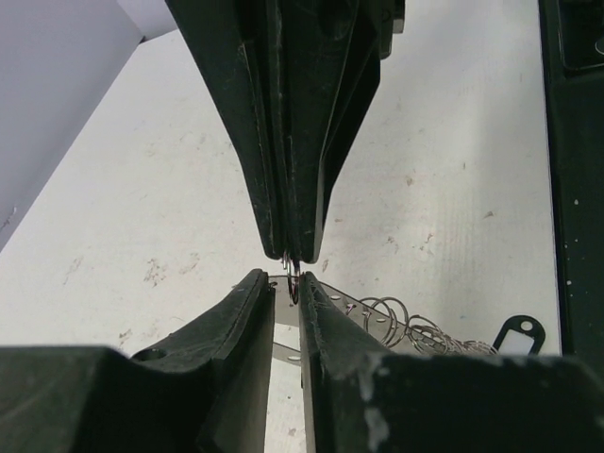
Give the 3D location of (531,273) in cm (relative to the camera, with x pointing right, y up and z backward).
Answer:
(14.2, -2.9, -25.2)

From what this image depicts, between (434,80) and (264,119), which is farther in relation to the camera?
(434,80)

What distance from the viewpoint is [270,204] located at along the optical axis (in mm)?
128

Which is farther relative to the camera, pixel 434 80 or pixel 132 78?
pixel 132 78

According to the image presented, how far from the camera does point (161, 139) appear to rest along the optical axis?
562 millimetres

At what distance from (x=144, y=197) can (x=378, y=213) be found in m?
0.307

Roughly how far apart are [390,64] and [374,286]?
25.3cm

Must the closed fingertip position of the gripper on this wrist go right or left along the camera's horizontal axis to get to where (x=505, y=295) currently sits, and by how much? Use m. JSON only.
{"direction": "right", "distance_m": 0.132}

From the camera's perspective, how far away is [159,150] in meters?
0.546

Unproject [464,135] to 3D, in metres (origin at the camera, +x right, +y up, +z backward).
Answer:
(0.132, 0.074, -0.333)

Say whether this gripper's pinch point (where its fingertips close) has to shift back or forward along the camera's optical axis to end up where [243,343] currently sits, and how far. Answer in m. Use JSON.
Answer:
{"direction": "back", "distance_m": 0.066}

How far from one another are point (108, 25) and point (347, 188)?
723mm

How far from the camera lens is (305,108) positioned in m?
0.109

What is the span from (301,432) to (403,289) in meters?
0.116

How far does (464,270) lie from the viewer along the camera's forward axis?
272mm

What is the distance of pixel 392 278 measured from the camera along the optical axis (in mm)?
292

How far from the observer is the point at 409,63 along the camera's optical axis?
1.362 feet

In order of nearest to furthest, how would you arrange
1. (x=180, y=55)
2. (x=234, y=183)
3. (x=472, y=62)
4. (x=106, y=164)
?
1. (x=472, y=62)
2. (x=234, y=183)
3. (x=106, y=164)
4. (x=180, y=55)

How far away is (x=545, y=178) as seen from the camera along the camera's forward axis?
0.282 metres

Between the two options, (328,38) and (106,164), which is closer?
(328,38)

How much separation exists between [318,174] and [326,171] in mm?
11

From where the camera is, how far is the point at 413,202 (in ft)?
1.050

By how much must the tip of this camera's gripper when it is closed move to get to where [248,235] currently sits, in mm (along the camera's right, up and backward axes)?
(-43, 10, -233)

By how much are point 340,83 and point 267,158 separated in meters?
0.029

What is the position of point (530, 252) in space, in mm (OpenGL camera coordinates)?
(145, -16, -259)

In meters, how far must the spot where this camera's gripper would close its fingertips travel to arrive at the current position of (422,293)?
0.157

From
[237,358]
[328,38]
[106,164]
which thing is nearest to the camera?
[237,358]
